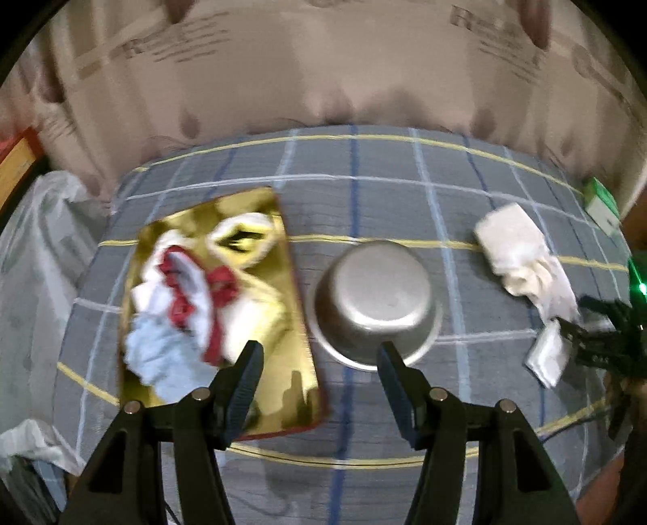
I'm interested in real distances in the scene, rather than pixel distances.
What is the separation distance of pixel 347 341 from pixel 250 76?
0.42 m

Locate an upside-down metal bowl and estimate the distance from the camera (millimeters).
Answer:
(376, 299), 186 millimeters

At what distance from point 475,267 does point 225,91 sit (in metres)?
0.47

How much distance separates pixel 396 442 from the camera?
161mm

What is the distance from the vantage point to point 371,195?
29.9 centimetres

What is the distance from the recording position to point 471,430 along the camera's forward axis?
0.198ft

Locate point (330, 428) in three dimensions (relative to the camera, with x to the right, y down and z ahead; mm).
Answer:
(9, 120, 173)

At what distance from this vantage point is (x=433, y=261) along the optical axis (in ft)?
0.81

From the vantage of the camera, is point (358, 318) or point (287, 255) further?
point (287, 255)

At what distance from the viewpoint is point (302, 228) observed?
280 millimetres

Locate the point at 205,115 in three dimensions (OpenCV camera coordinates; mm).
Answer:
(-216, -309, 358)

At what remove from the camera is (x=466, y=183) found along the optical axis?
30.8 cm

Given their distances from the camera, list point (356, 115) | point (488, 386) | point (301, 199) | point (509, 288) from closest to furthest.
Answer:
point (488, 386)
point (509, 288)
point (301, 199)
point (356, 115)

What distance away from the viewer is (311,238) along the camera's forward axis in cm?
27.1

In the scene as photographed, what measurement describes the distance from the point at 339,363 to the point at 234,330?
92 mm

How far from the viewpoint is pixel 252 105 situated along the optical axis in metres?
0.35

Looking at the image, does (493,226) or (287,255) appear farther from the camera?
(493,226)

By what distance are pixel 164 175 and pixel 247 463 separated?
475 millimetres

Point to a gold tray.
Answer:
[295, 307]

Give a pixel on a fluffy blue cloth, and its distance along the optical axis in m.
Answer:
[162,355], 0.151 m
